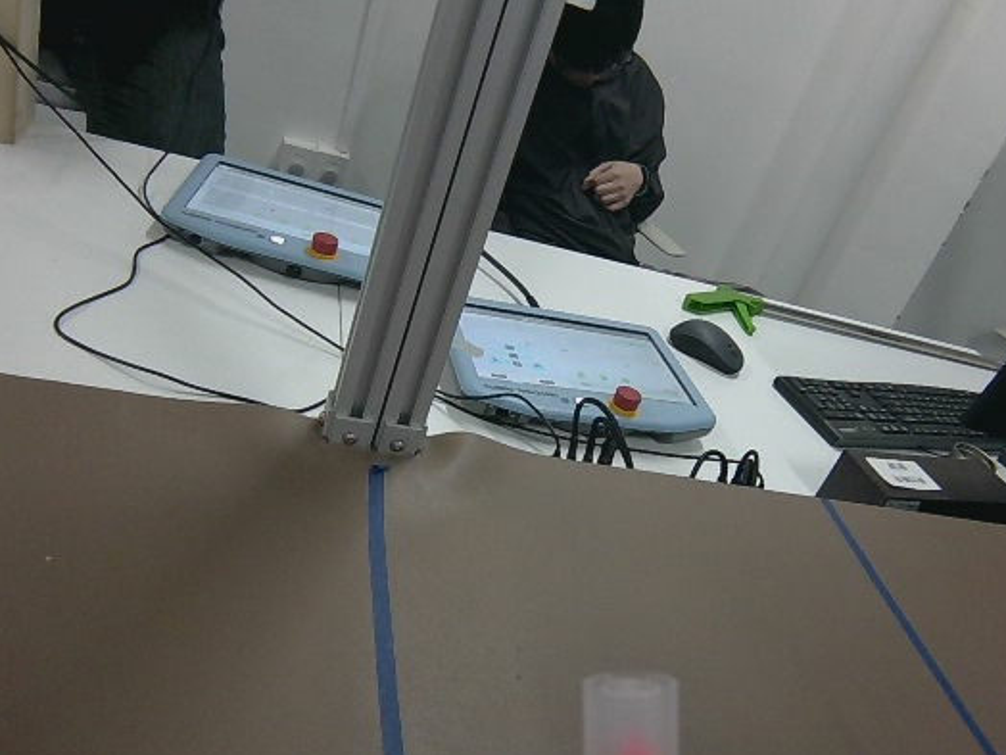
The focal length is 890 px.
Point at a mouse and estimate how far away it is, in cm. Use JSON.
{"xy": [703, 340], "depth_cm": 119.3}
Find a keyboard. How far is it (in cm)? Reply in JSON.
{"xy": [857, 414], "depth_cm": 119.2}
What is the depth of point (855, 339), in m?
1.49
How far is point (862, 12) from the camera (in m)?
2.44
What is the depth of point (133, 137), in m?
1.23
